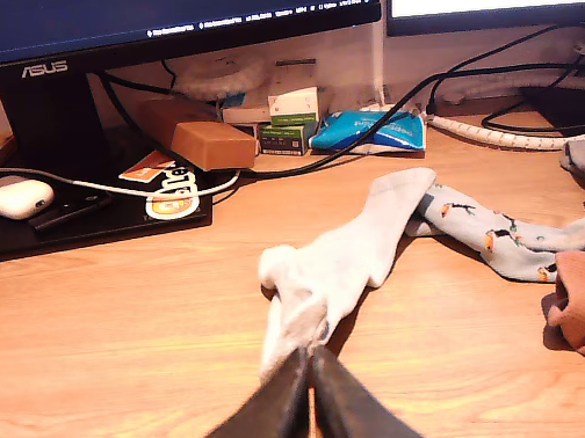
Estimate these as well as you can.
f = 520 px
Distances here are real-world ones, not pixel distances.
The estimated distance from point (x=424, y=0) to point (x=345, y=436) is 527 millimeters.
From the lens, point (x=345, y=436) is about 85 millimeters away.
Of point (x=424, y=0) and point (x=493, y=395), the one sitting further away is point (x=424, y=0).
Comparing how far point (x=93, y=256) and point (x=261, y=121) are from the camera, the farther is point (x=261, y=121).
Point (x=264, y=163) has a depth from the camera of 545 millimeters.
